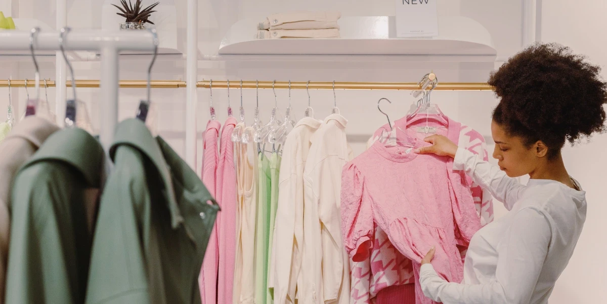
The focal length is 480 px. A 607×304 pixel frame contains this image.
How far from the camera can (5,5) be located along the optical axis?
2.66 m

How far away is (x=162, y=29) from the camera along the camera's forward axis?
2480mm

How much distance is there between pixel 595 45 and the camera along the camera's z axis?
2088 mm

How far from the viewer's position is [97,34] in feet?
2.72

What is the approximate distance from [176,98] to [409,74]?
1.31 meters

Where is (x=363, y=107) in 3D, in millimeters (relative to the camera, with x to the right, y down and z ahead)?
(333, -248, 2672)

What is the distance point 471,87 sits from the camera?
2021 mm

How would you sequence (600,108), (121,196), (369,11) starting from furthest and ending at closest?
1. (369,11)
2. (600,108)
3. (121,196)

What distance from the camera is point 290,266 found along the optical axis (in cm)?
182

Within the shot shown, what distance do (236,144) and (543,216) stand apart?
1.13 meters

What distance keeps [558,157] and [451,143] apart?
43 centimetres

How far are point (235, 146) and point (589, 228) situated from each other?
65.0 inches

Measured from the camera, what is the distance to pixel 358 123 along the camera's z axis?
2.67 metres

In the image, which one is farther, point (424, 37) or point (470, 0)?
point (470, 0)

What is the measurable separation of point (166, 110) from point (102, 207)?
2.13 metres

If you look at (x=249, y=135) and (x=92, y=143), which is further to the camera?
(x=249, y=135)

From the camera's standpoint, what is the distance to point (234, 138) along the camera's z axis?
1904 mm

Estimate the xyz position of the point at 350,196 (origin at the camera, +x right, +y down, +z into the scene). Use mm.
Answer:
(170, 163, 1748)

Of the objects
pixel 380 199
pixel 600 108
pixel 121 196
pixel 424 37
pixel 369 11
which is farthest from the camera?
pixel 369 11

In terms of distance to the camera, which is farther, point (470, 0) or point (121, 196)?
point (470, 0)

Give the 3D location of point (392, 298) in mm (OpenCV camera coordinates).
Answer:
(331, 546, 1794)

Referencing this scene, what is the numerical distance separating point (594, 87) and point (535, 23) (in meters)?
1.19

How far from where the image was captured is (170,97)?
2.71 m
